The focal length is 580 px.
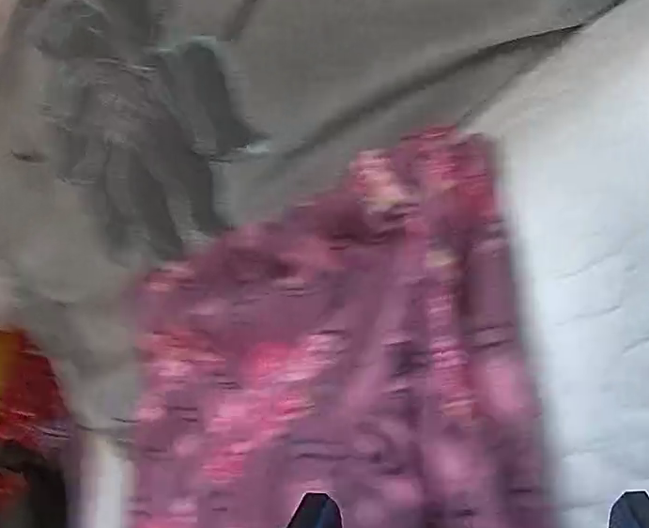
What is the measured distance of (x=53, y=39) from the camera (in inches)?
10.41

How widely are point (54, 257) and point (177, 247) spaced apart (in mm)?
128

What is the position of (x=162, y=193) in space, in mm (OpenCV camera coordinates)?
(-83, -37, 284)

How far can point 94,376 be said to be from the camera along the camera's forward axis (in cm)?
42.5

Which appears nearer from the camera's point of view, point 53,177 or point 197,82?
point 197,82

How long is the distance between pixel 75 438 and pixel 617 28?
81.8 cm

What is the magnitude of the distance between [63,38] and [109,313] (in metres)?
0.181

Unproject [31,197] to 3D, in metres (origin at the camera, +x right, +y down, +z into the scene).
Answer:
(-0.197, -0.049, 0.348)

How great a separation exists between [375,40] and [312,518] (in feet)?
0.537

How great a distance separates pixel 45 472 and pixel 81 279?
54.9 cm

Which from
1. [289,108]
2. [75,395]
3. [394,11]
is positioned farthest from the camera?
[75,395]

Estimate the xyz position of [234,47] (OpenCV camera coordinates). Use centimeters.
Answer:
(-4.0, -8.8, 22.2)

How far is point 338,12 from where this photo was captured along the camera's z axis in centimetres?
19.9

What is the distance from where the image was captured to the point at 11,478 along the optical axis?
0.726 meters

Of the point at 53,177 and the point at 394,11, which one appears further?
the point at 53,177

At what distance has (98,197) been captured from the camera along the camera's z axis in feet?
1.022

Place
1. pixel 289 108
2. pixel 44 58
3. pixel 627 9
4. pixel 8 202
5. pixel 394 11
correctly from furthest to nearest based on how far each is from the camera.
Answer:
1. pixel 8 202
2. pixel 44 58
3. pixel 289 108
4. pixel 394 11
5. pixel 627 9

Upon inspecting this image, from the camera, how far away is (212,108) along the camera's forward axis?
0.796 ft

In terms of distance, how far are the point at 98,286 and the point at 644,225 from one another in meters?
0.328

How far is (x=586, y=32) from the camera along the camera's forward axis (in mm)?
168

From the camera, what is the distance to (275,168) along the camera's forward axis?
245 mm

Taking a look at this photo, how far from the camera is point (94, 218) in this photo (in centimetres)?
32.3

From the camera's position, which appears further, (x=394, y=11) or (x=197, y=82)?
(x=197, y=82)
